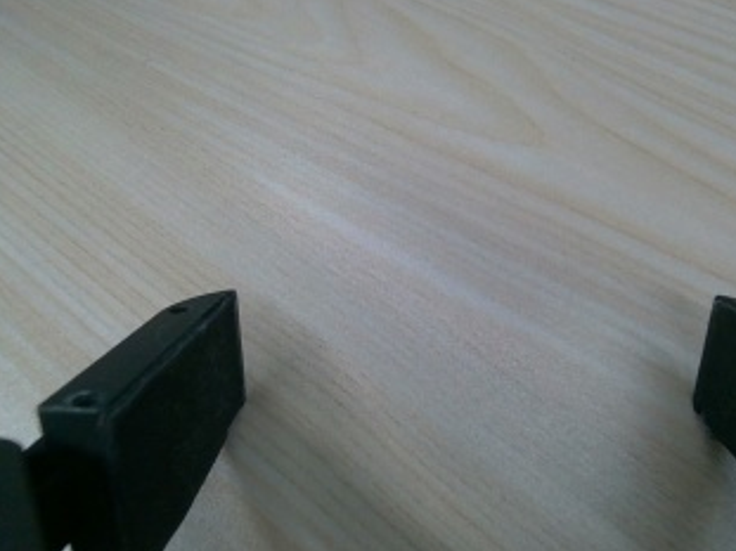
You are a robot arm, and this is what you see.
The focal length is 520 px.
- Check if the spot at pixel <76, 240> is closer to camera than the spot at pixel <10, 60>.
- Yes
- How far back from the lens is the spot at pixel <131, 306>?
- I'd say 11.5 cm.
- Between the spot at pixel <578, 476> and the spot at pixel <337, 50>, which is at greater depth?
- The spot at pixel <337, 50>.
- What's the range from the camera to the spot at pixel <273, 327>?
- About 11.0 cm from the camera.
- So how far away from us is the spot at pixel <479, 60> in this picture?
- Roughly 14.3 cm.
